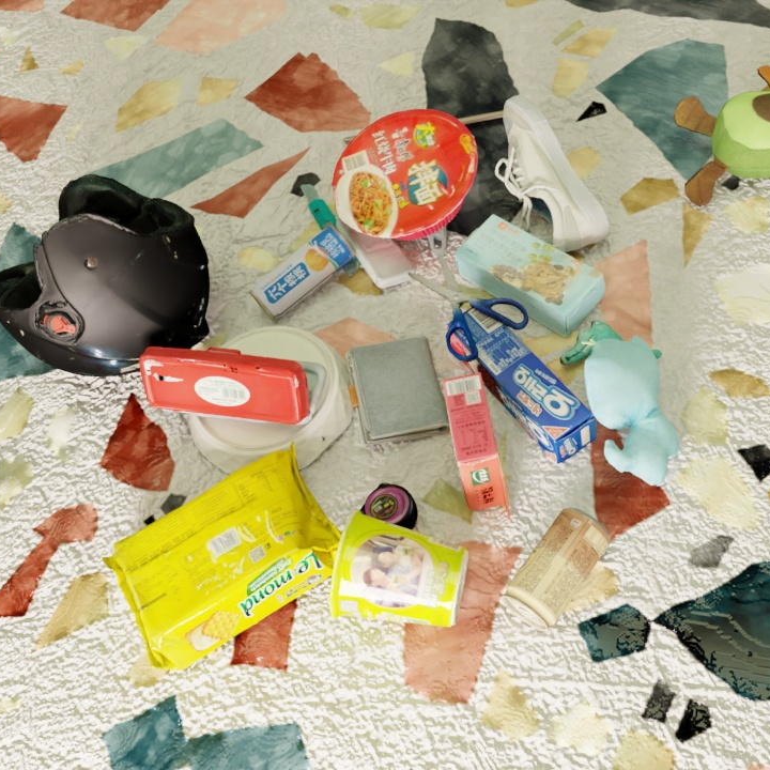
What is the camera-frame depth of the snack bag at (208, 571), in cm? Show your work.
Edge pixels: (135, 621), (322, 509)
Actual size across the view: about 23.2 cm
Size in the image = sqrt((322 - 135)^2 + (621 - 509)^2) = 218 px
Focal length: about 980 px
Depth = focal length * actual size / size in the image = 980 * 23.2 / 218 = 104.3 cm
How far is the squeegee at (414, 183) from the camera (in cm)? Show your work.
Edge pixels: (333, 173), (477, 173)
Actual size across the view: about 19.3 cm
Size in the image = 477 - 333 = 144 px
Depth = focal length * actual size / size in the image = 980 * 19.3 / 144 = 131.3 cm
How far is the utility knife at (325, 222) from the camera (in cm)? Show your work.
Edge pixels: (305, 183), (355, 272)
Actual size across the view: about 13.6 cm
Size in the image = sqrt((355 - 305)^2 + (272 - 183)^2) = 102 px
Depth = focal length * actual size / size in the image = 980 * 13.6 / 102 = 130.7 cm
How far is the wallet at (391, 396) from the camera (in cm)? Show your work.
Edge pixels: (390, 340), (410, 439)
Actual size across the view: about 11.7 cm
Size in the image = sqrt((410 - 390)^2 + (439 - 340)^2) = 101 px
Depth = focal length * actual size / size in the image = 980 * 11.7 / 101 = 113.5 cm
